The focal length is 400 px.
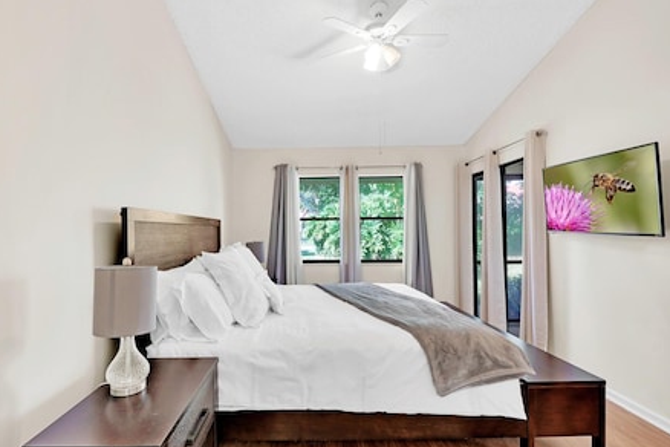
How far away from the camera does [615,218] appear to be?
9.11 feet

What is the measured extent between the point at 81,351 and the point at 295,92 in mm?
3079

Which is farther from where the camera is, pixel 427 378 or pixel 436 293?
pixel 436 293

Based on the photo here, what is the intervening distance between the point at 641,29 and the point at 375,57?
166 cm

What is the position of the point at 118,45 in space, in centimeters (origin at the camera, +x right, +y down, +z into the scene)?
(-112, -92, 202)

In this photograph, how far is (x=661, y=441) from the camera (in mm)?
2370

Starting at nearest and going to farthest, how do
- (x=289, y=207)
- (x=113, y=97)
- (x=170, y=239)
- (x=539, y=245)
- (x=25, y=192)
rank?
(x=25, y=192) < (x=113, y=97) < (x=170, y=239) < (x=539, y=245) < (x=289, y=207)

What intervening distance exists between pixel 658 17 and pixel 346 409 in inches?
114

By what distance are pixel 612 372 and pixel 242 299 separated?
8.57ft

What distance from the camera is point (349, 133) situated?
4931mm

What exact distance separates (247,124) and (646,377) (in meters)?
4.12

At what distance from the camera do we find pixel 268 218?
5.27 meters

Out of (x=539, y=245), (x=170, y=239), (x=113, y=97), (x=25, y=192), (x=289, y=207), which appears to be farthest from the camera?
(x=289, y=207)

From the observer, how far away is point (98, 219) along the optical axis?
70.9 inches

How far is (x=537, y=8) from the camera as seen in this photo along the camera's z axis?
3.06m

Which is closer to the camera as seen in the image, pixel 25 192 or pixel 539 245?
pixel 25 192

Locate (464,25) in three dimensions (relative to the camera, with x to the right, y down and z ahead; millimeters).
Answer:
(972, -1511, 3161)

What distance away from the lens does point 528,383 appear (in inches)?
81.8

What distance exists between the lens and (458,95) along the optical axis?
4212 millimetres

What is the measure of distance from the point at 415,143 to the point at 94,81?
13.4 ft

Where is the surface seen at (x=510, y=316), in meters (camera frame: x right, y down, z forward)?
(1.94, 1.04, 4.64)

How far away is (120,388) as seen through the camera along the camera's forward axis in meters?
1.47
